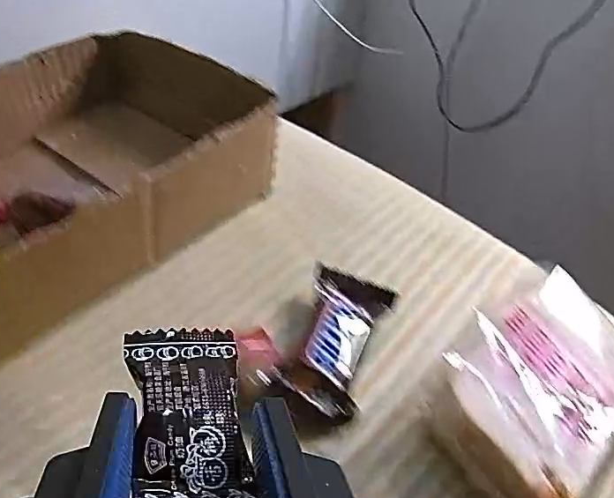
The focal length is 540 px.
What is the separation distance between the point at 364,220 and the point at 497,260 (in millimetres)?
84

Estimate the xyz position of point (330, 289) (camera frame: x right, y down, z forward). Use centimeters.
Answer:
(1.1, 1.9, 26.0)

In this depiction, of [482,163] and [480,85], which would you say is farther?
[482,163]

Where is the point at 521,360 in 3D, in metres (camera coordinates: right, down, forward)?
(0.095, 0.046, 0.220)

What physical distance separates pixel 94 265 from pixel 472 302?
195 millimetres

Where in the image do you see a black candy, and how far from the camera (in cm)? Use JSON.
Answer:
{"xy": [189, 423], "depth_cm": 11.4}

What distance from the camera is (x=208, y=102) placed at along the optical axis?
0.34 meters

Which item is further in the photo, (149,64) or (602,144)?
(602,144)

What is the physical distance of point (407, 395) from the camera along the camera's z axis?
24.0cm

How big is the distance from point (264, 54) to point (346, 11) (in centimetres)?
15.3

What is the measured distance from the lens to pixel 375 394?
0.783 ft

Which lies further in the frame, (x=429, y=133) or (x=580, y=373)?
(x=429, y=133)

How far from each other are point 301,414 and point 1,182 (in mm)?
240

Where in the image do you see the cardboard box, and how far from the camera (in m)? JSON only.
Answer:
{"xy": [210, 177], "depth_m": 0.271}

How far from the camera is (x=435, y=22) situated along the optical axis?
2.004 feet

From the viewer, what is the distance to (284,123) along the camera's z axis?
0.39 meters

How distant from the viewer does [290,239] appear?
11.98 inches

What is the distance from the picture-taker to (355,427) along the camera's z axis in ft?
0.74

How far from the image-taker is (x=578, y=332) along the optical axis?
233 millimetres
